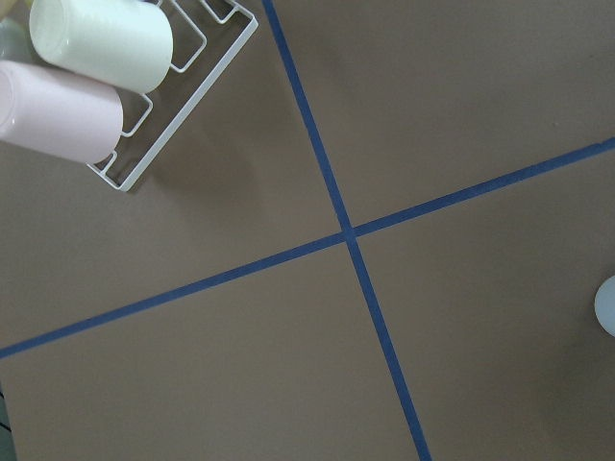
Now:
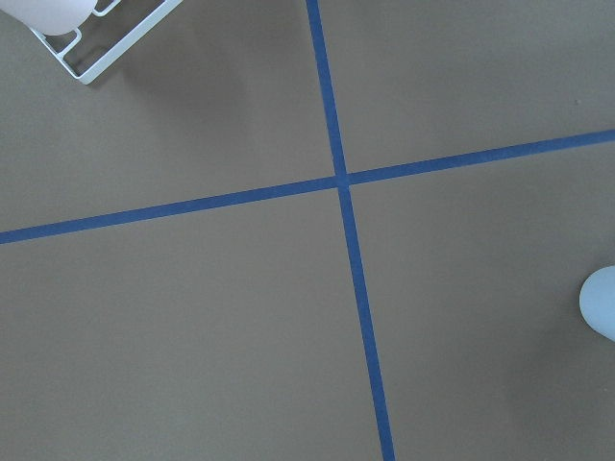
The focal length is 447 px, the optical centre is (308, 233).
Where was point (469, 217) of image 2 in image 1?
[471, 248]
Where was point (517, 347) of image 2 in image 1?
[542, 365]
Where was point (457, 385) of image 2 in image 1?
[490, 410]
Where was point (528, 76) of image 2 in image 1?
[503, 111]
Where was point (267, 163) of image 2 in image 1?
[281, 231]
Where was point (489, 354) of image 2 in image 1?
[516, 376]
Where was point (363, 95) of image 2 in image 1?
[355, 157]
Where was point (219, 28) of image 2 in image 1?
[225, 124]
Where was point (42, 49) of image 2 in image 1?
[89, 170]
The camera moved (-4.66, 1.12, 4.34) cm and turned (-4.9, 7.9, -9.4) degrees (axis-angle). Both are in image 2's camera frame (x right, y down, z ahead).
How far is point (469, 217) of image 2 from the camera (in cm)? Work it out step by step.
In image 1: (471, 248)
Lens distortion: small
Without the rotation = (471, 248) rotated by (4.9, -7.9, 9.4) degrees = (403, 230)
Shift in x = 403 − 469 = -66 px
Pixels from centre = 403 − 308 = 95 px
Depth = (focal length × move right − pixels from centre × move ahead) ÷ shift = (447 × (-4.66) − 95 × 4.34) ÷ (-66) = (-2083.02 − 412.3) ÷ (-66) = -2495.32 ÷ (-66) = 37.8 cm
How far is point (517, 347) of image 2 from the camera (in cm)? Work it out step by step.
In image 1: (542, 365)
Lens distortion: small
Without the rotation = (542, 365) rotated by (4.9, -7.9, 9.4) degrees = (445, 347)
Shift in x = 445 − 517 = -72 px
Pixels from centre = 445 − 308 = 137 px
Depth = (focal length × move right − pixels from centre × move ahead) ÷ shift = (447 × (-4.66) − 137 × 4.34) ÷ (-72) = (-2083.02 − 594.58) ÷ (-72) = -2677.6 ÷ (-72) = 37.2 cm
